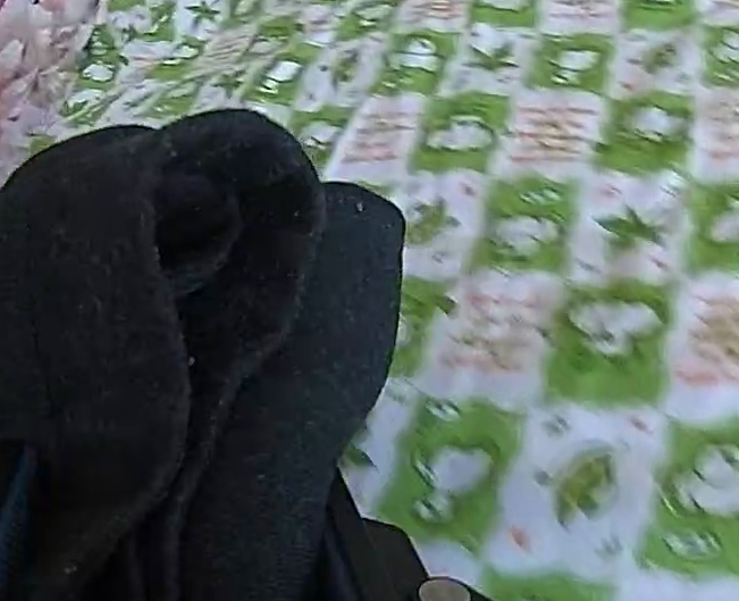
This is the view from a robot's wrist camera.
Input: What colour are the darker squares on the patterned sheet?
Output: The darker squares on the sheet are green.
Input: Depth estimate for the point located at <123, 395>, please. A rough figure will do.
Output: The depth is 10 centimeters.
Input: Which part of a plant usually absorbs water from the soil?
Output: The roots usually absorb water from the soil.
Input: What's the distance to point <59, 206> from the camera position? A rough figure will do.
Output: Estimated at 11 centimeters.
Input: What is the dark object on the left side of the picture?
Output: A folded piece of dark fabric
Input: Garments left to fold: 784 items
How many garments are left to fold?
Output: There are 784 items left to fold.
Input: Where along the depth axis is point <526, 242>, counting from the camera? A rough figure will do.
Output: I'd estimate 25 centimeters.
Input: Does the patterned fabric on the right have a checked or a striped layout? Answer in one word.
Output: Checked
